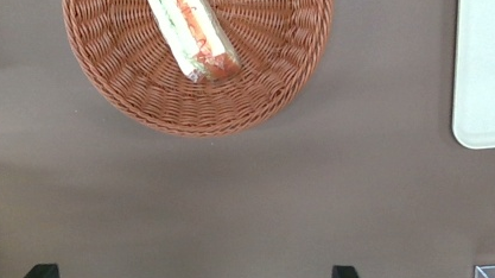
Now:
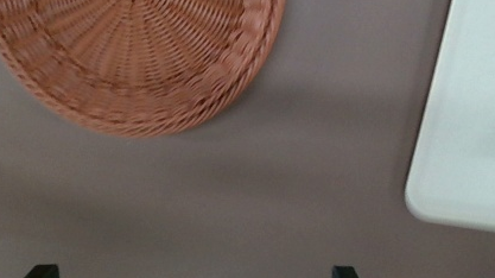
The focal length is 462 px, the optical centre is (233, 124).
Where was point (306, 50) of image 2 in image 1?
[350, 32]
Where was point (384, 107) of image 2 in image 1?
[421, 65]
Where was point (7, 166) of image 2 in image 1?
[109, 188]
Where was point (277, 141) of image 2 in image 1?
[338, 113]
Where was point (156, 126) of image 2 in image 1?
[244, 121]
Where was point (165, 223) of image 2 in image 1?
[255, 206]
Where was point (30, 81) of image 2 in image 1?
[130, 107]
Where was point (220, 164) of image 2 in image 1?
[294, 144]
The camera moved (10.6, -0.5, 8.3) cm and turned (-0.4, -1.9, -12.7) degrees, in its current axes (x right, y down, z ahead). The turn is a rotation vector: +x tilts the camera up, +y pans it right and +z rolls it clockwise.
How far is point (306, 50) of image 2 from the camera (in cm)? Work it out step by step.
In image 1: (350, 32)
Lens distortion: small
With the camera's turn undone = (350, 32) rotated by (0.4, 1.9, 12.7) degrees = (384, 58)
Disparity in x = 384 - 306 = 78 px
Pixels from centre = 384 - 233 = 151 px
Depth = (focal length * move right - pixels from centre * move ahead) / disparity = (462 * 10.6 - 151 * 8.3) / 78 = (4897.2 - 1253.3) / 78 = 3643.9 / 78 = 46.7 cm
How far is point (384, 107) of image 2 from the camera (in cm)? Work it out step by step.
In image 1: (421, 65)
Lens distortion: small
With the camera's turn undone = (421, 65) rotated by (0.4, 1.9, 12.7) degrees = (448, 106)
Disparity in x = 448 - 384 = 64 px
Pixels from centre = 448 - 233 = 215 px
Depth = (focal length * move right - pixels from centre * move ahead) / disparity = (462 * 10.6 - 215 * 8.3) / 64 = (4897.2 - 1784.5) / 64 = 3112.7 / 64 = 48.6 cm
